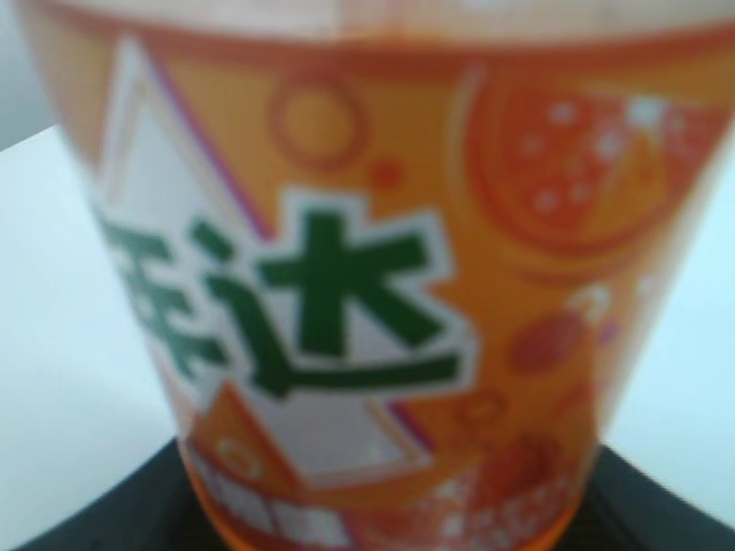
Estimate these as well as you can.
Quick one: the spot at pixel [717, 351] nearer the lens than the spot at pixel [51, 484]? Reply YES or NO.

NO

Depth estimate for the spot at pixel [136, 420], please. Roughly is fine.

Maybe 19 centimeters.

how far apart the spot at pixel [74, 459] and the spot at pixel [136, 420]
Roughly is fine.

2 centimeters or so.

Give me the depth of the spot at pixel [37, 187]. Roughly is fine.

It's about 30 centimeters away.

